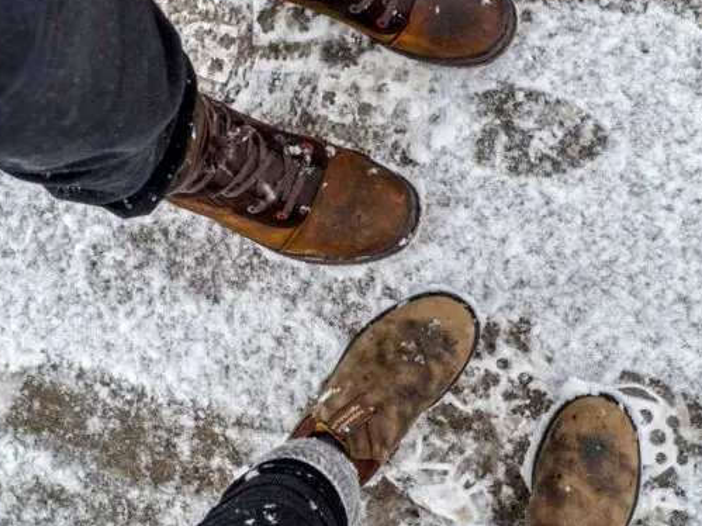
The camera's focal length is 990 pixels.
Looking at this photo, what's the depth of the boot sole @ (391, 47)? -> approx. 86.5 cm
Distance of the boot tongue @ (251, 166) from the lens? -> approx. 79.2 cm
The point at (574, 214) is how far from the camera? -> approx. 85.9 cm
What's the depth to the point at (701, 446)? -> approx. 84.5 cm
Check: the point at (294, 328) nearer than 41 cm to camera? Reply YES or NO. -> NO
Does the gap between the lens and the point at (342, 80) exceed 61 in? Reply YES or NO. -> NO
